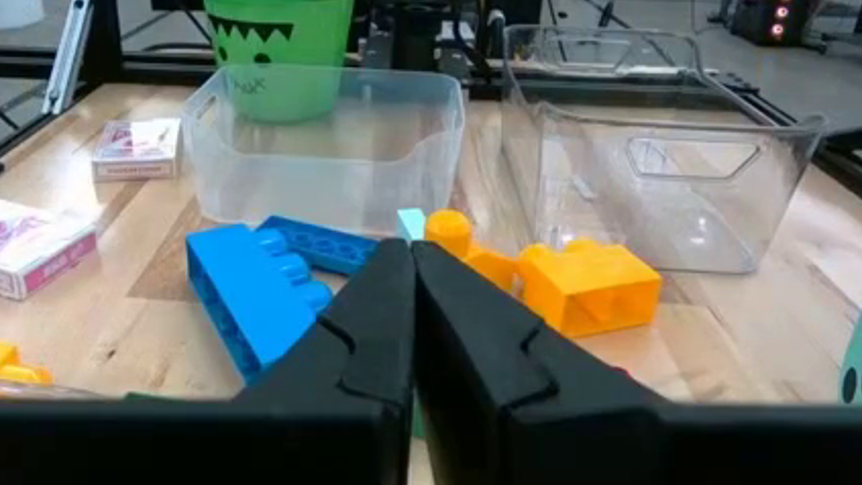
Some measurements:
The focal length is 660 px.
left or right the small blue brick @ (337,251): Left
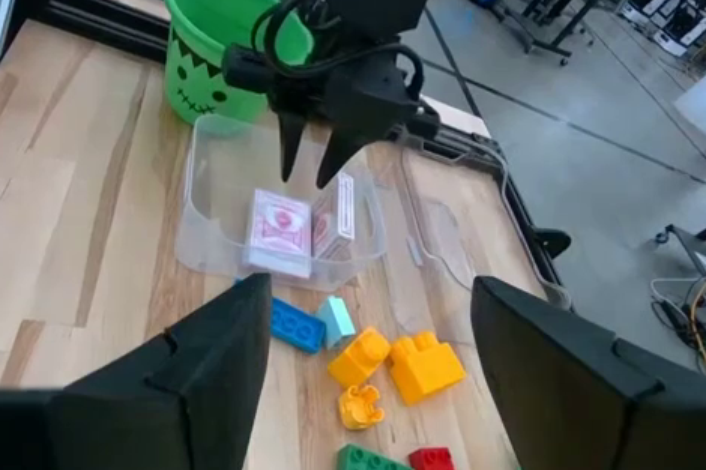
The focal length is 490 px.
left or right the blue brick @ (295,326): Left
